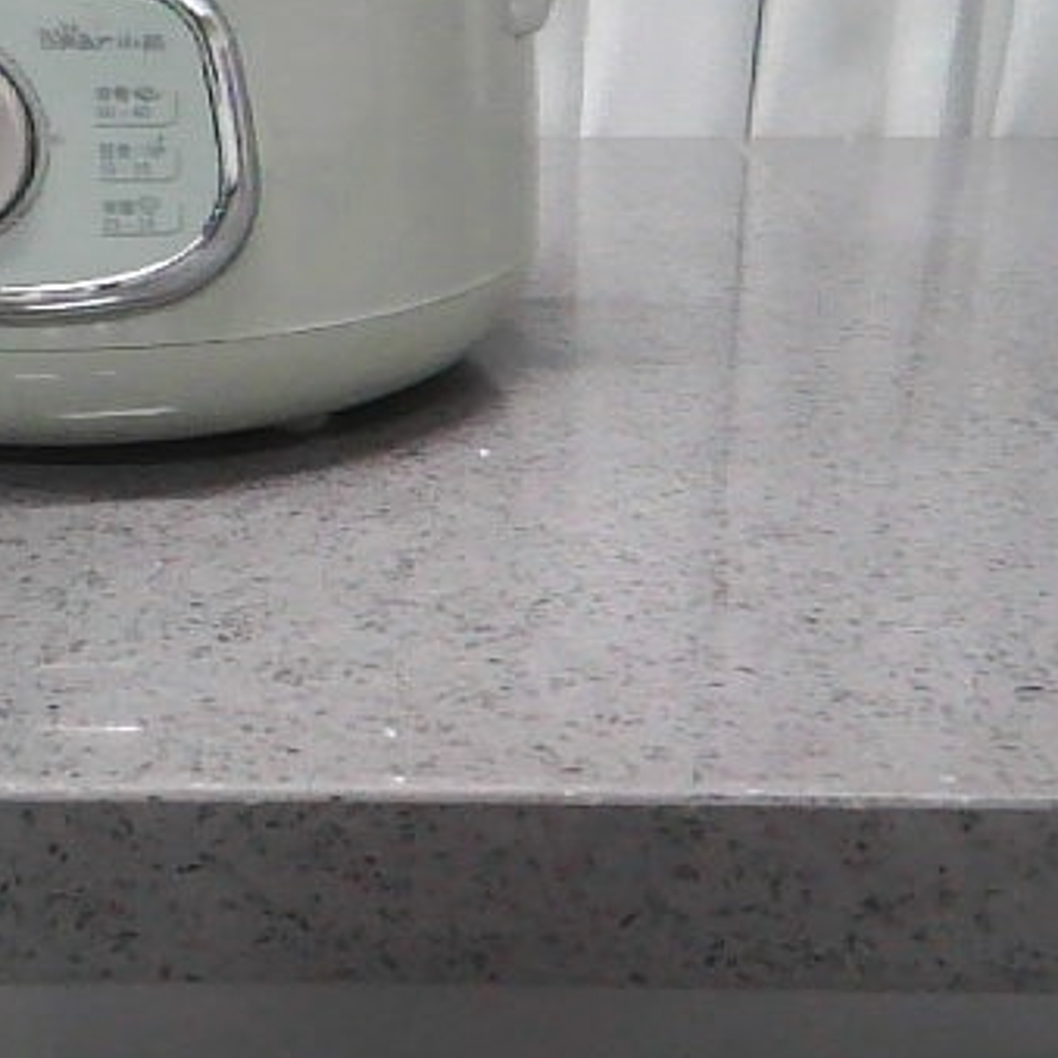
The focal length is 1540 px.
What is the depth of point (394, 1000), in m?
0.29
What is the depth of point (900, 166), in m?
0.85
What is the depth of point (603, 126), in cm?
83.2
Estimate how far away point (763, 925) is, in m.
0.26
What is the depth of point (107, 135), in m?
0.32
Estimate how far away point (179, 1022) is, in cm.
29.3
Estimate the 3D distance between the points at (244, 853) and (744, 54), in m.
0.68
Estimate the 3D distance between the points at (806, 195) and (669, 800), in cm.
66.0
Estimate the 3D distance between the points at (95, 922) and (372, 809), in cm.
5.3
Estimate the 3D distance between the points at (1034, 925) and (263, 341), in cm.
20.2
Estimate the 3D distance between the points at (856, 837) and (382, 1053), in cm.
10.2
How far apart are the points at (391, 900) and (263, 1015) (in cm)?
5.1
